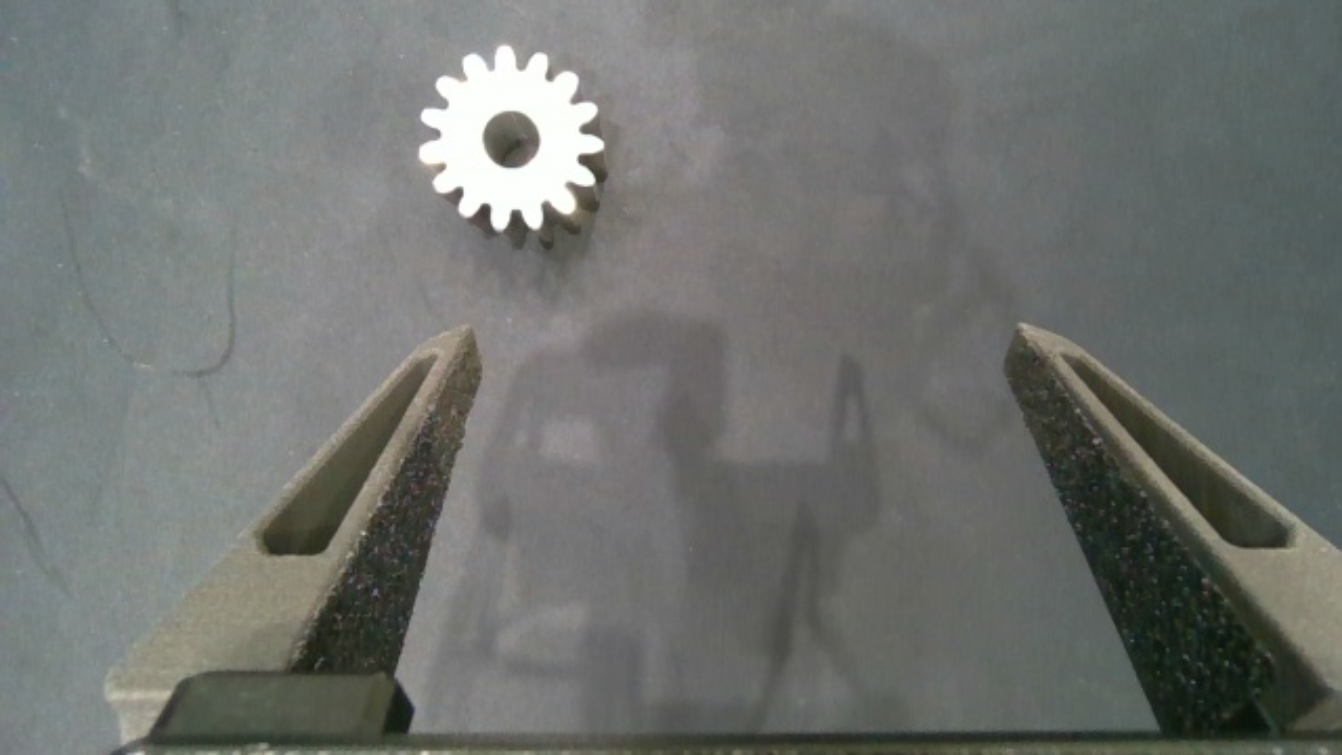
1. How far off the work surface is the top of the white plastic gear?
It reaches 3.0 cm.
